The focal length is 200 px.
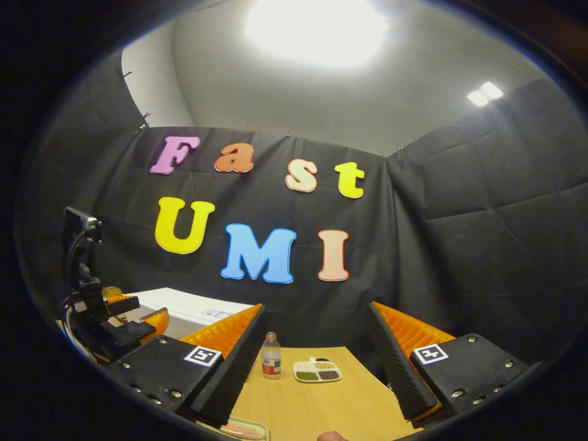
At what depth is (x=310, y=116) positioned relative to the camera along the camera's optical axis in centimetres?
208.6

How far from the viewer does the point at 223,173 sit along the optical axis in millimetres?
1013

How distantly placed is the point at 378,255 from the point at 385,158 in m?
0.656

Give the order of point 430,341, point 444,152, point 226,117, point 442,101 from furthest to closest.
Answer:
point 226,117, point 442,101, point 444,152, point 430,341

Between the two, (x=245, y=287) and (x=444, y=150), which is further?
(x=245, y=287)

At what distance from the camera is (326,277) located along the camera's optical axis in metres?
0.897

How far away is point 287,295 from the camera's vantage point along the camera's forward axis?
856mm

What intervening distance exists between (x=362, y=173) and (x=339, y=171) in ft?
0.479

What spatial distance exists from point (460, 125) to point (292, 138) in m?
0.960

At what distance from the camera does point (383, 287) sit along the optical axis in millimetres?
842

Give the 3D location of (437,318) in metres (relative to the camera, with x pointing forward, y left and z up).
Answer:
(0.538, -0.562, -0.447)

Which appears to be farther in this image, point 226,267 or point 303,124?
point 303,124

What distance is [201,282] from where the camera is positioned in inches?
32.83

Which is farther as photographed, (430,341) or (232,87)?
(232,87)

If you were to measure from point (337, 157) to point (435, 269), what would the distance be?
885 millimetres

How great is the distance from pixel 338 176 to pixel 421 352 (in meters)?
1.096

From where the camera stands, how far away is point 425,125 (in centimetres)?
171.9

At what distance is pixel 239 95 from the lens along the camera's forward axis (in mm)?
1870

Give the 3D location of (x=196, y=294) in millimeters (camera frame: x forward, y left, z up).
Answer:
(815, 483, -399)

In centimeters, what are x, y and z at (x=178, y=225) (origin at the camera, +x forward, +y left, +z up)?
(89.8, 60.3, -2.3)

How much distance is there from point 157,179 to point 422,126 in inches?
105.41

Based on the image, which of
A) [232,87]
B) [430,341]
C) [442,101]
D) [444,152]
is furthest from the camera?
[232,87]

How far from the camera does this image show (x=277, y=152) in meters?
1.096
